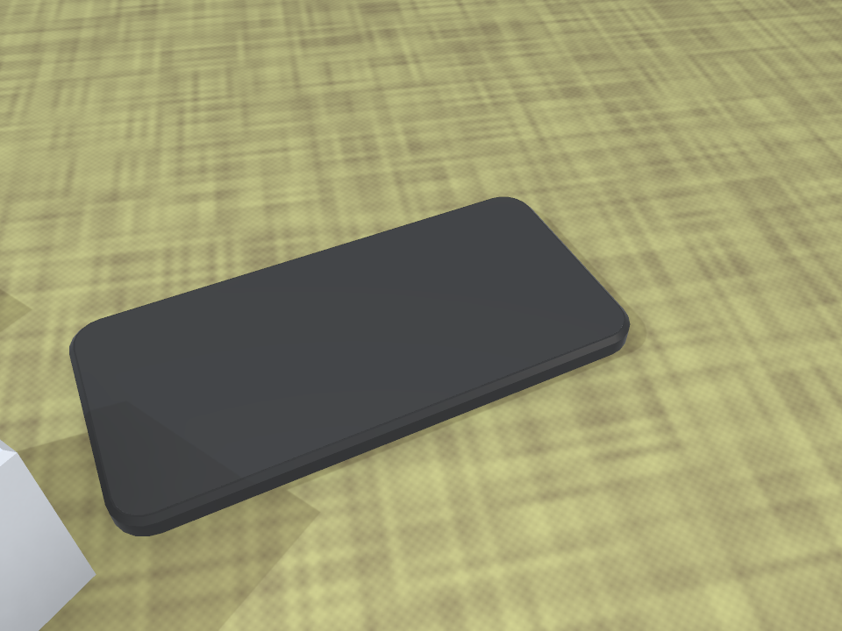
the phone near x=330, y=358 depth value: 21.9 cm.
the point at x=192, y=302 depth value: 23.4 cm.
the point at x=567, y=299 observed depth: 23.6 cm.
the point at x=777, y=238 camera distance: 26.8 cm.
the point at x=838, y=42 distance from lens: 36.1 cm.
